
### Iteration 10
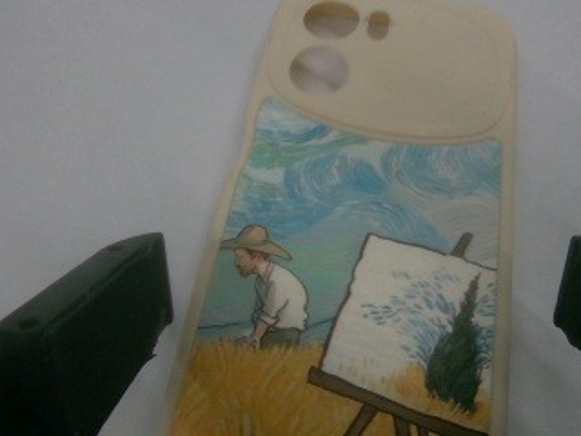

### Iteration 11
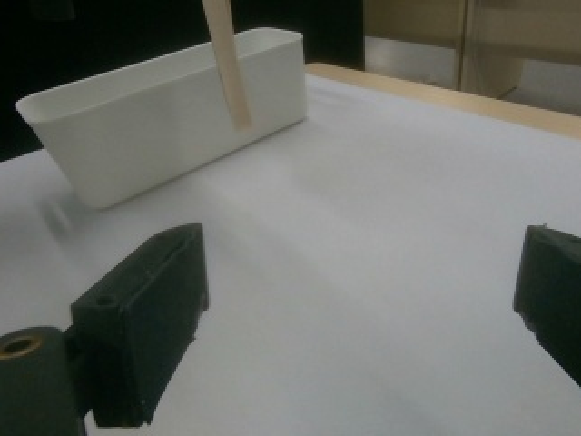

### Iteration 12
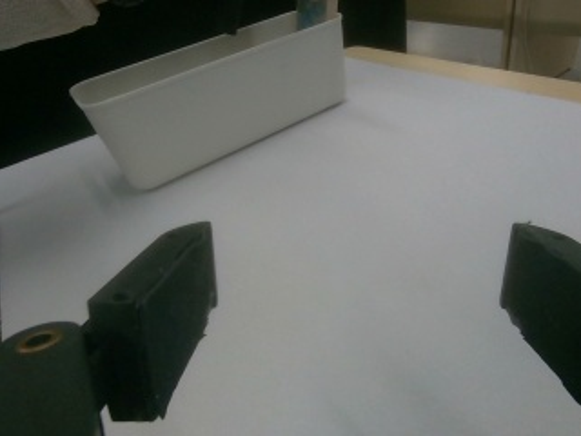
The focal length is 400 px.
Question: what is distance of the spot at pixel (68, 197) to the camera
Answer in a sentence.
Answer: That's 43.0 centimetres.

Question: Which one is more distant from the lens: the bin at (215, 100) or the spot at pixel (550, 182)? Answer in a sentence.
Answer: It's the bin at (215, 100).

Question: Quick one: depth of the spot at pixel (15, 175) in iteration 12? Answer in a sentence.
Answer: The camera is 50.7 centimetres from the spot at pixel (15, 175) in iteration 12.

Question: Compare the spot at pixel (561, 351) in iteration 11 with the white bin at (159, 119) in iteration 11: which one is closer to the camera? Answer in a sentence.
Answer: It's the spot at pixel (561, 351) in iteration 11.

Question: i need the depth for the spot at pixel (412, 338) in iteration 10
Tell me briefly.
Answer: Roughly 9.1 centimetres.

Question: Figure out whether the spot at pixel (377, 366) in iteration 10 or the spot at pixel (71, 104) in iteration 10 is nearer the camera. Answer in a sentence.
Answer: It's the spot at pixel (377, 366) in iteration 10.

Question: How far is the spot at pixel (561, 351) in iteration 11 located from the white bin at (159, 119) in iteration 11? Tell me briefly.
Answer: Somewhere around 36.3 centimetres.

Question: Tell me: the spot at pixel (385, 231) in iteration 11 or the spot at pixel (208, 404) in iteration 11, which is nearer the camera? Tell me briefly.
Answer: Closer: the spot at pixel (208, 404) in iteration 11

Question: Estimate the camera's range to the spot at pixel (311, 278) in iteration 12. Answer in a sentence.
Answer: Its depth is about 26.0 centimetres.

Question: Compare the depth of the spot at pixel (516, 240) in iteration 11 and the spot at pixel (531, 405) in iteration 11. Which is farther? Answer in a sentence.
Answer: The more distant is the spot at pixel (516, 240) in iteration 11.

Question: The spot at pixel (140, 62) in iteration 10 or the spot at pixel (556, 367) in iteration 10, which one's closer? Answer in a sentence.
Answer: The spot at pixel (556, 367) in iteration 10 is nearer the lens.

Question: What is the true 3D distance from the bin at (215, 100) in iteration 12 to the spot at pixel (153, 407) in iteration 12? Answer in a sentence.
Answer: I'd say 34.8 centimetres.

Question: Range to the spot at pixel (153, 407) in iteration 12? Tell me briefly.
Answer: Looks like 7.0 centimetres.

